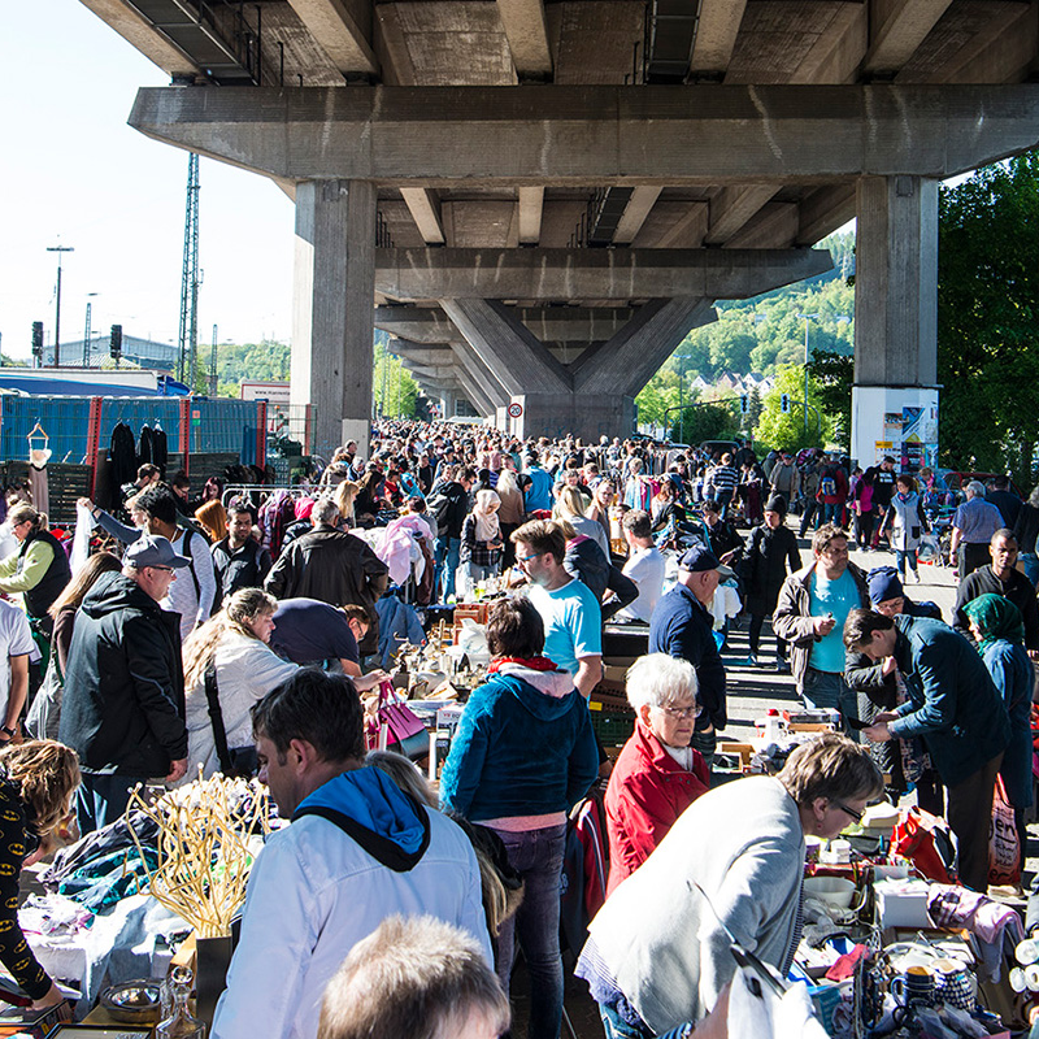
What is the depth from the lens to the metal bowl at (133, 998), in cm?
374.2
